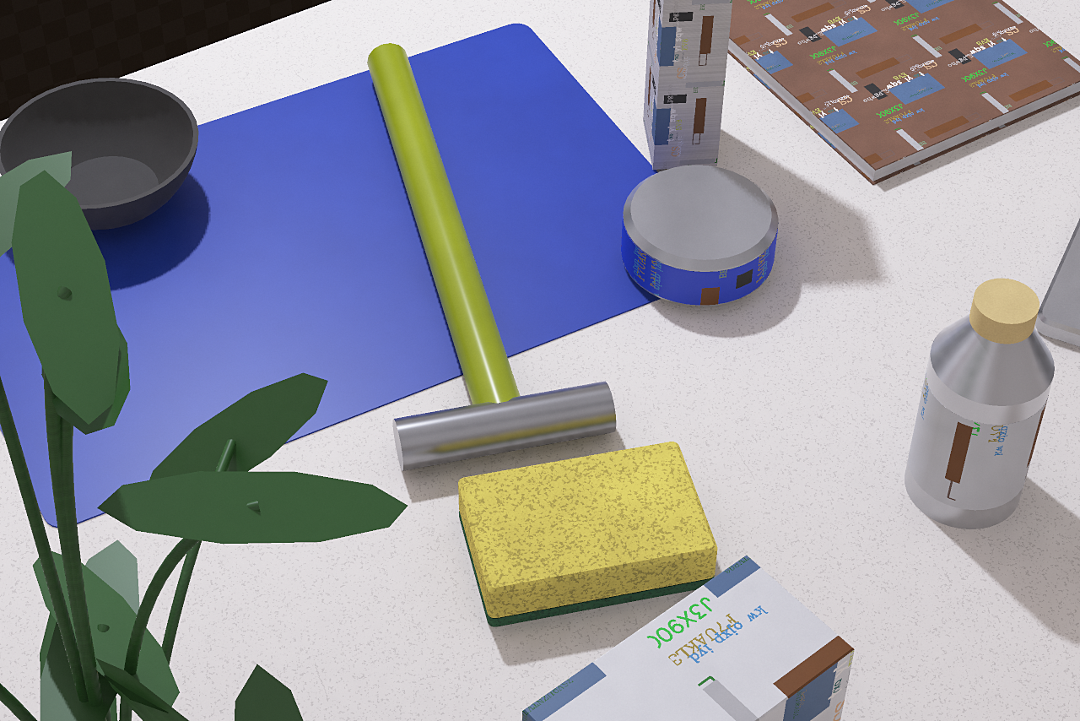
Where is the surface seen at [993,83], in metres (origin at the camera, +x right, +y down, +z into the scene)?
(0.273, -0.167, 1.252)

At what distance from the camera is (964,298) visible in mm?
1141

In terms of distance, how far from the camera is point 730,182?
3.776ft

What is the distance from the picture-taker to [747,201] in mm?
1140

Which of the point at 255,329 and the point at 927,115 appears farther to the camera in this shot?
the point at 927,115

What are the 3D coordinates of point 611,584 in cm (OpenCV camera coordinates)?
(3.4, 10.6, 98.1)

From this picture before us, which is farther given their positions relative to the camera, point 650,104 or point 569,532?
point 650,104

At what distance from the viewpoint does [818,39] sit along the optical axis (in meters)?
1.28

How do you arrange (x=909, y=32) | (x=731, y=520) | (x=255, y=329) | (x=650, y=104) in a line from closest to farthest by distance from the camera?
1. (x=731, y=520)
2. (x=255, y=329)
3. (x=650, y=104)
4. (x=909, y=32)

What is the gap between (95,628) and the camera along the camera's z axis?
67.6cm

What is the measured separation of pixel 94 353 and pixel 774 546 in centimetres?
52.2

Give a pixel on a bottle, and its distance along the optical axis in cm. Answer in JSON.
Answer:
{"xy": [980, 409], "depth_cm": 96.7}

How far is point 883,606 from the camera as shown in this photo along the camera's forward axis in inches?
39.17

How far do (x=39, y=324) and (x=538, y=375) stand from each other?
1.818 feet

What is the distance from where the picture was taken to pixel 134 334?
111.4 cm

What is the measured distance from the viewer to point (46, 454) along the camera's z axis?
41.54 inches

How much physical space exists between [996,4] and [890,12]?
0.224 feet

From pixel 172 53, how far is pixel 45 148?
0.50 meters

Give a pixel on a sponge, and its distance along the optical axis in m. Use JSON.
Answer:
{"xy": [585, 533], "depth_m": 0.987}
